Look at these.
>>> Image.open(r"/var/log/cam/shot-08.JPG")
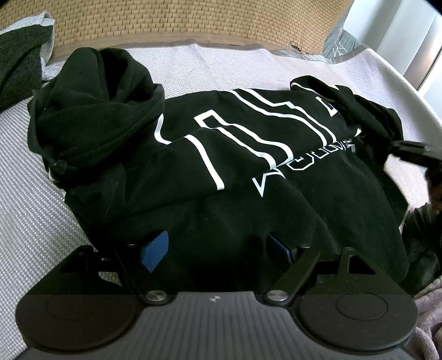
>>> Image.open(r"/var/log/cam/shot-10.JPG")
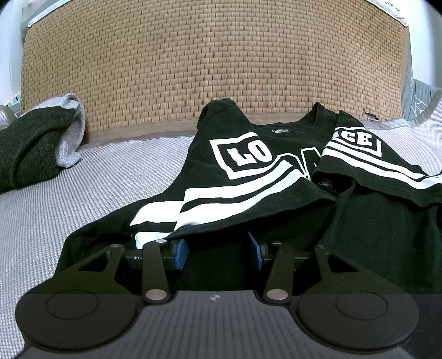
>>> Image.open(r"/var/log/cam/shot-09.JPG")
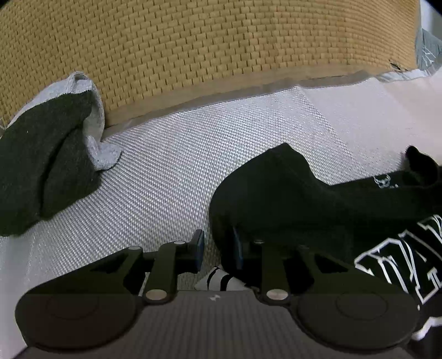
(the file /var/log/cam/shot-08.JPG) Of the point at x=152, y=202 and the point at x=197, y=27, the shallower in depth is the point at x=152, y=202.
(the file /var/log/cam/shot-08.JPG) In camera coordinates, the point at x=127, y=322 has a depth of 2 inches.
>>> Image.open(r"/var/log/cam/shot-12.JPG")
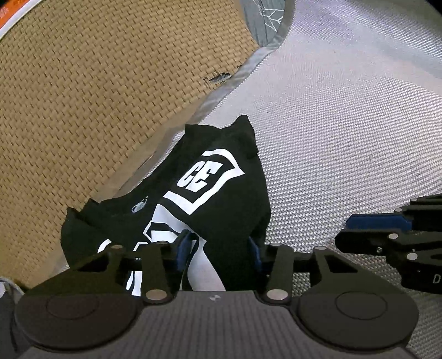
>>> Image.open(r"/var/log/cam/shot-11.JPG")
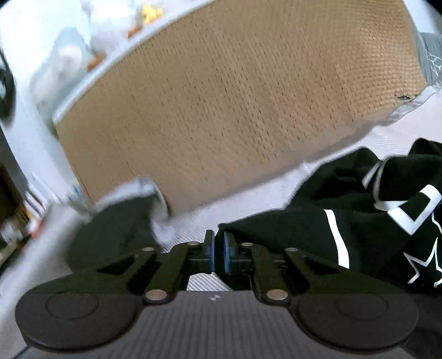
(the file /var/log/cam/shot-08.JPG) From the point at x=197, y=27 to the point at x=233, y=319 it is 20 inches.
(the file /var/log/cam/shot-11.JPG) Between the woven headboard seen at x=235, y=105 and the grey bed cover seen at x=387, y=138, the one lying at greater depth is the woven headboard.
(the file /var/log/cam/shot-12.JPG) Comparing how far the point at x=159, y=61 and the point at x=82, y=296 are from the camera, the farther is the point at x=159, y=61.
